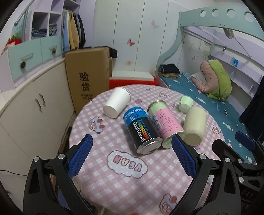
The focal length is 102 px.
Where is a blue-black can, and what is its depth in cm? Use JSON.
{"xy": [141, 130], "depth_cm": 21.4}
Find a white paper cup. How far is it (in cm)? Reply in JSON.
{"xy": [117, 102], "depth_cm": 30.8}
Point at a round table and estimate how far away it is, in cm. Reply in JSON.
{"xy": [125, 185], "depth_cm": 16.3}
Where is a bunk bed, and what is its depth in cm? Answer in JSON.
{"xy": [206, 96], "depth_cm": 118.8}
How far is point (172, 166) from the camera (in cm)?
20.3
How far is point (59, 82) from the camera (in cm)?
79.3
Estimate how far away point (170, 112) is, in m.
0.266
